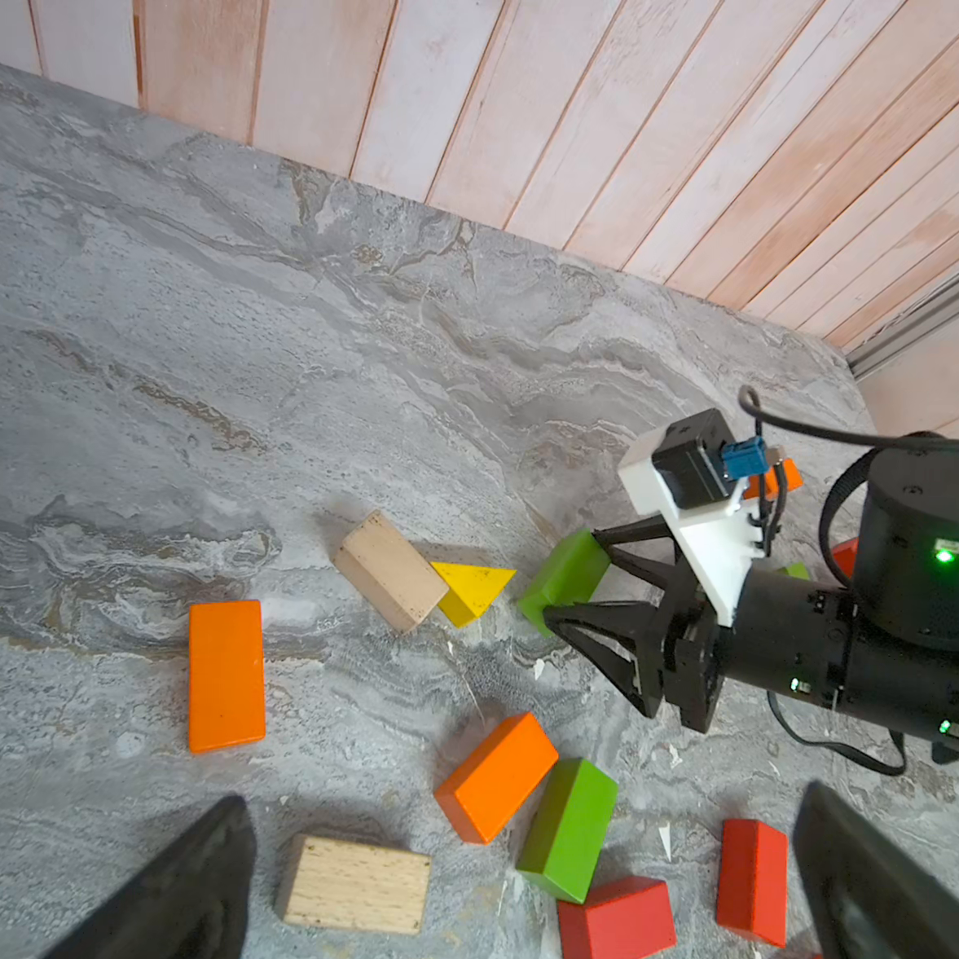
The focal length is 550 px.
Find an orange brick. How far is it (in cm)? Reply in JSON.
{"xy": [497, 779], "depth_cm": 28.0}
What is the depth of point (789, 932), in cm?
36.8
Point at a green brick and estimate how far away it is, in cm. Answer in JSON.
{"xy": [562, 850], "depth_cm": 28.4}
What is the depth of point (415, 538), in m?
0.34
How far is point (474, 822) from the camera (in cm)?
26.7
